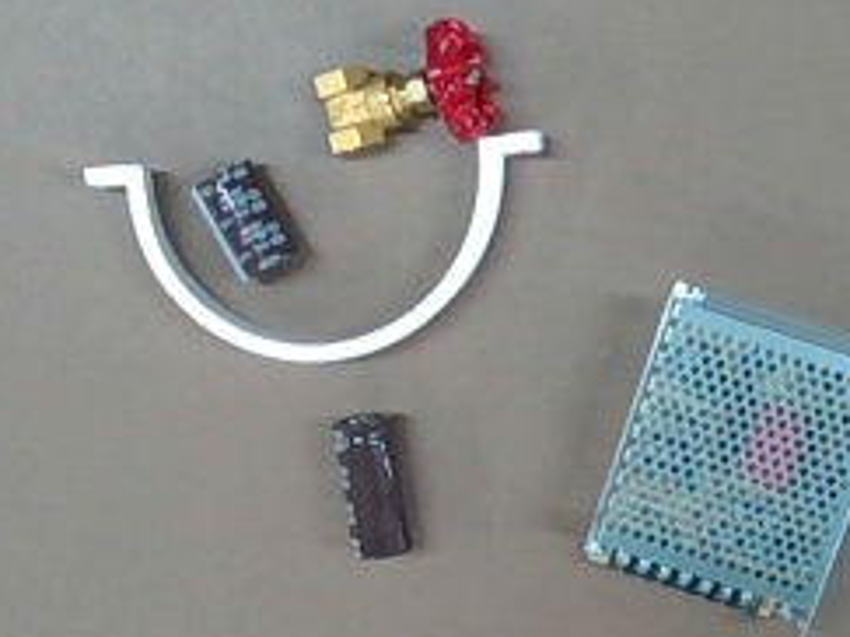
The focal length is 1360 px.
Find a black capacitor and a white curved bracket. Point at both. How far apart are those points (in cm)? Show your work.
Black capacitor: pixel (365, 453), depth ≈ 59.7 cm
White curved bracket: pixel (498, 152), depth ≈ 57.2 cm
Offset across the image ≈ 14.0 cm
Depth offset = 59.7 − 57.2 = 2.5 cm
Distance = √(offset across the image² + depth offset²) = √(14.0² + 2.5²) = 14.2 cm
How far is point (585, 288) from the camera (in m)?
0.60
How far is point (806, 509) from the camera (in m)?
0.57
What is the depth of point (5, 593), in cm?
64.1
